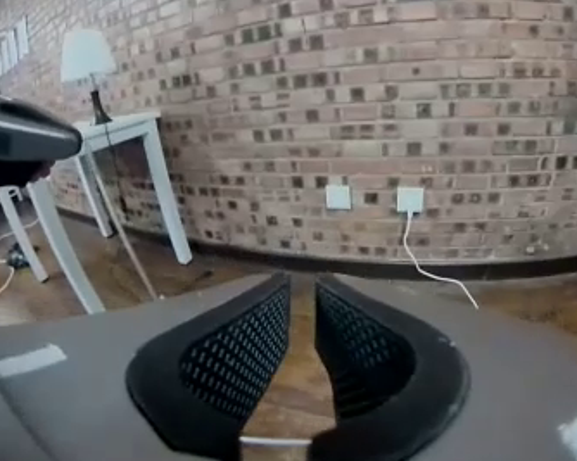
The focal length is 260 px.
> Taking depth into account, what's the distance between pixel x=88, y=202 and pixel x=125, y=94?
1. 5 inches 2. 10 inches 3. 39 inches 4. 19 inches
3. 39 inches
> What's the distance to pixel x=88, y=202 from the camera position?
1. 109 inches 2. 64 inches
2. 64 inches
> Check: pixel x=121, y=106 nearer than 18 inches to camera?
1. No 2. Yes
1. No
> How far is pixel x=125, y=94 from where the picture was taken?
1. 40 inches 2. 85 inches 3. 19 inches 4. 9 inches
1. 40 inches
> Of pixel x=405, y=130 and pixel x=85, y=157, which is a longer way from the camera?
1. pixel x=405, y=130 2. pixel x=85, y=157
2. pixel x=85, y=157
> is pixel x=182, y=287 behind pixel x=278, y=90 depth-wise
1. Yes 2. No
1. Yes
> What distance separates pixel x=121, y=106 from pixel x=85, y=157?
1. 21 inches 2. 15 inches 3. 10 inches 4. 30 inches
1. 21 inches
